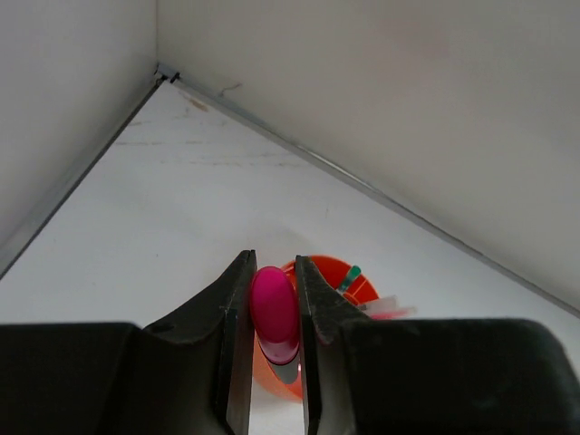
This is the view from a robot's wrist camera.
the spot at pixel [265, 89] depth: 504 millimetres
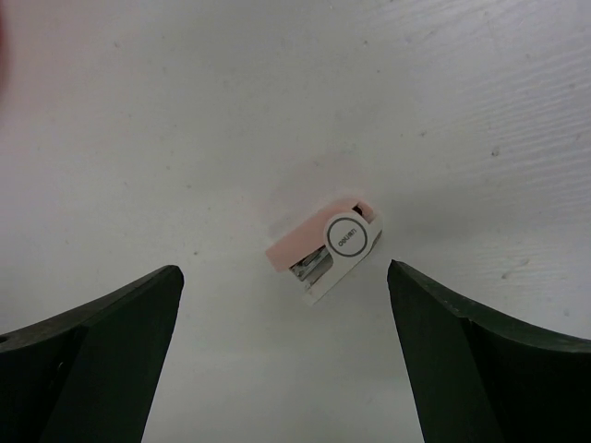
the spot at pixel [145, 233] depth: 274 millimetres
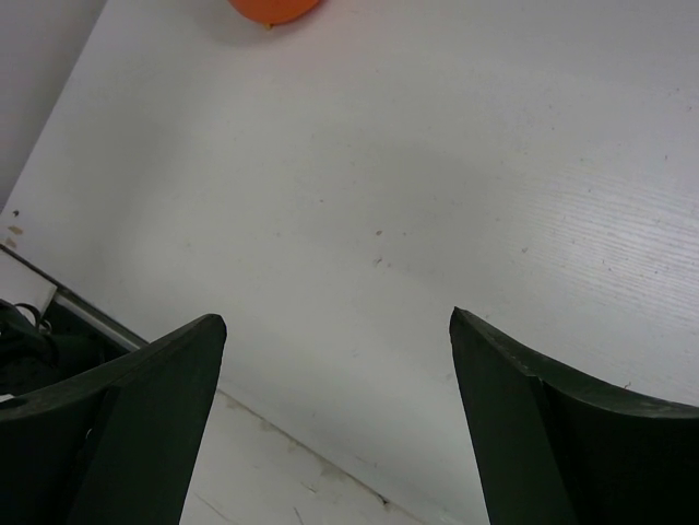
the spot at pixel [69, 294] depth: 530 millimetres
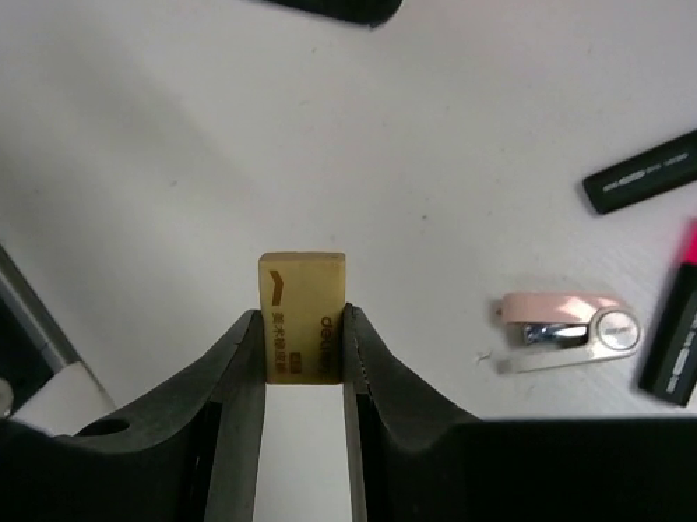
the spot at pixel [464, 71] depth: 350 millimetres
